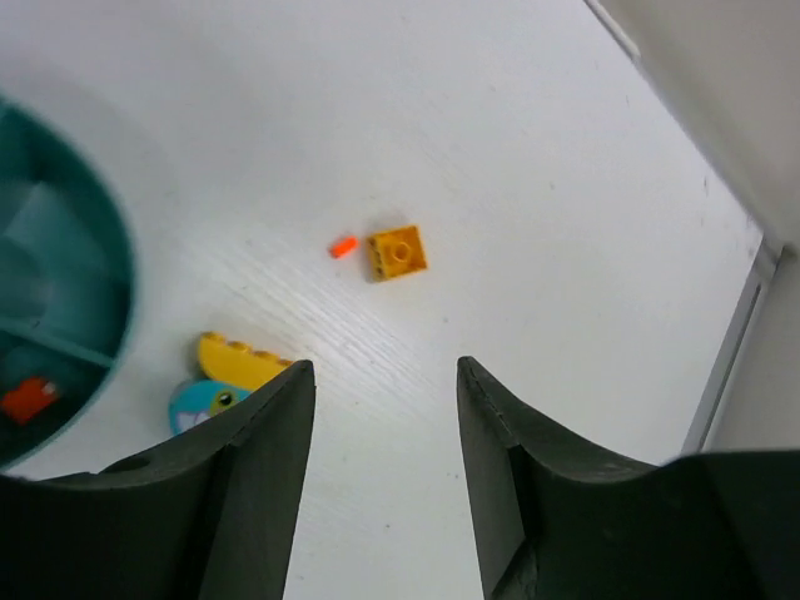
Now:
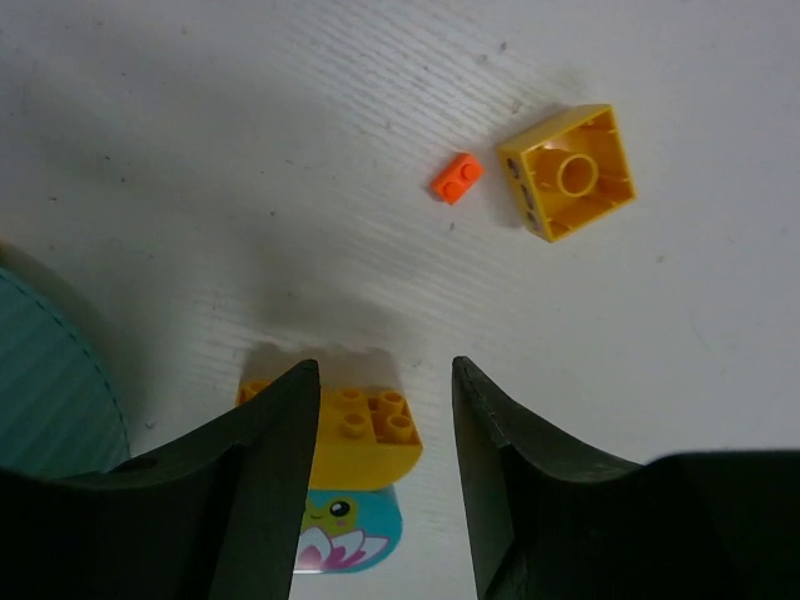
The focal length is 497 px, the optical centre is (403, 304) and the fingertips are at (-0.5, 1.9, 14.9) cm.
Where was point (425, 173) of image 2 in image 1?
[327, 241]
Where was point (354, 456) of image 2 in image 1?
[248, 362]
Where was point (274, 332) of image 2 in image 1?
[230, 306]
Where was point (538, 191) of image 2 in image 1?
[384, 255]
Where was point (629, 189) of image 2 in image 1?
[424, 263]
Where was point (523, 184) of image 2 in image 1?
[377, 251]
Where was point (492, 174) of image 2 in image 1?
[361, 247]
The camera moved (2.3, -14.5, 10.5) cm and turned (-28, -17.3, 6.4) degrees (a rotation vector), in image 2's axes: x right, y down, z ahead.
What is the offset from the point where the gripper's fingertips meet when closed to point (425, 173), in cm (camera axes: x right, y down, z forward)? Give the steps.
Match in image 1: (327, 241)
Lens distortion: small
Corrected for the turn = (327, 241) rotated by (28, 17.3, -6.4) degrees = (457, -45)
Parallax in y = -45 - 173 = -218 px
Pixels from centre = -45 - 304 = -349 px
Depth = (focal length * move down - pixels from centre * move ahead) / parallax = (497 * (-14.5) - (-349) * 10.5) / (-218) = (-7206.5 - (-3664.5)) / (-218) = -3542 / (-218) = 16.2 cm
Right of the camera = (x - centre x) * depth / focal length = (425 - 403) * 16.2 / 497 = 0.7 cm
Down from the camera = (y - centre y) * depth / focal length = (173 - 304) * 16.2 / 497 = -4.3 cm
Offset = (right, down, depth) - fingertips = (0.7, -4.3, 16.2) - (-0.5, 1.9, 14.9) = (1.2, -6.2, 1.3) cm
Between the fingers? no
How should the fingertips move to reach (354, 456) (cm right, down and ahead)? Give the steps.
Match in image 1: (248, 362)
Lens distortion: small
Corrected for the turn = (248, 362) rotated by (28, 17.3, -6.4) degrees = (394, 121)
Parallax in y = 121 - 456 = -335 px
Pixels from centre = 121 - 304 = -183 px
Depth = (focal length * move down - pixels from centre * move ahead) / parallax = (497 * (-14.5) - (-183) * 10.5) / (-335) = (-7206.5 - (-1921.5)) / (-335) = -5285 / (-335) = 15.8 cm
Right of the camera = (x - centre x) * depth / focal length = (354 - 403) * 15.8 / 497 = -1.6 cm
Down from the camera = (y - centre y) * depth / focal length = (456 - 304) * 15.8 / 497 = 4.8 cm
Offset = (right, down, depth) - fingertips = (-1.6, 4.8, 15.8) - (-0.5, 1.9, 14.9) = (-1.1, 2.9, 0.9) cm
Between the fingers? no
